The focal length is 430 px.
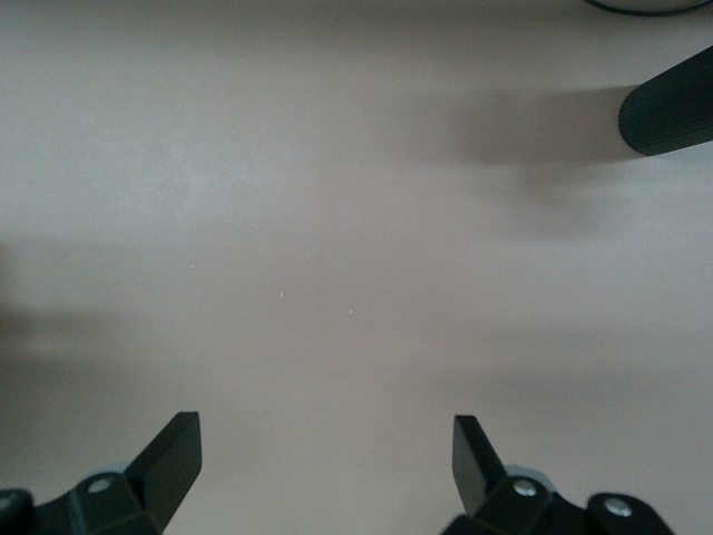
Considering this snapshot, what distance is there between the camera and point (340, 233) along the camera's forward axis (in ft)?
1.95

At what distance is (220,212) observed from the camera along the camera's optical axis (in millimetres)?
596

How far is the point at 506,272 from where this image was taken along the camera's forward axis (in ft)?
1.95

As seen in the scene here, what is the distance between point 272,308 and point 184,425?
1.551 ft

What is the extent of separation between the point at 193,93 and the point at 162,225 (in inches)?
7.34

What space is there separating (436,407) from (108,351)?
0.48 metres

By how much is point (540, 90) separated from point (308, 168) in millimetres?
329

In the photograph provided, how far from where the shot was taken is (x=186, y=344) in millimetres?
614

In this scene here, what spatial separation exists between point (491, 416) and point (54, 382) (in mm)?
637

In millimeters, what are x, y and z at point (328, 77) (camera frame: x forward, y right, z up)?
(577, -42, 258)

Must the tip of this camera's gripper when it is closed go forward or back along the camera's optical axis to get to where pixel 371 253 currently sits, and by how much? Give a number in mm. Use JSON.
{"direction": "forward", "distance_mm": 433}

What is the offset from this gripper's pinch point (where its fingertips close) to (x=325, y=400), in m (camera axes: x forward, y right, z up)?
(0.453, -0.037, -0.128)

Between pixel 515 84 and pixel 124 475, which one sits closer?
pixel 124 475

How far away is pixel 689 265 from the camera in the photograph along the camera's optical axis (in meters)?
0.59

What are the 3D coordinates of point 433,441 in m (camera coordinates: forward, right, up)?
(0.618, 0.107, -0.248)

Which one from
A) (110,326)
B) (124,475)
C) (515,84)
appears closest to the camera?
(124,475)

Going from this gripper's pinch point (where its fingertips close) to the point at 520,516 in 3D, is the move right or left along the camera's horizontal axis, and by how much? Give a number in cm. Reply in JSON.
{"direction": "right", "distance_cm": 4.7}

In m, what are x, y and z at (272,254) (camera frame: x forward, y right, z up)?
(0.600, -0.121, 0.020)

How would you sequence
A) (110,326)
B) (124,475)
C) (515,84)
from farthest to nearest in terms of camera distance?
(110,326)
(515,84)
(124,475)

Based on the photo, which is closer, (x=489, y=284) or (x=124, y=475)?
(x=124, y=475)

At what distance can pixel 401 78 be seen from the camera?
575 millimetres

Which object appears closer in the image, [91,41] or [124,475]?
[124,475]

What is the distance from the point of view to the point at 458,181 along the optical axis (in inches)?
23.02

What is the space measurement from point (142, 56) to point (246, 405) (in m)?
0.51

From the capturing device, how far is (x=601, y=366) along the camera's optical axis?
602mm

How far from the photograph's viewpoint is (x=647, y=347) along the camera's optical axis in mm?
598

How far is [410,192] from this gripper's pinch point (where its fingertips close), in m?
0.46
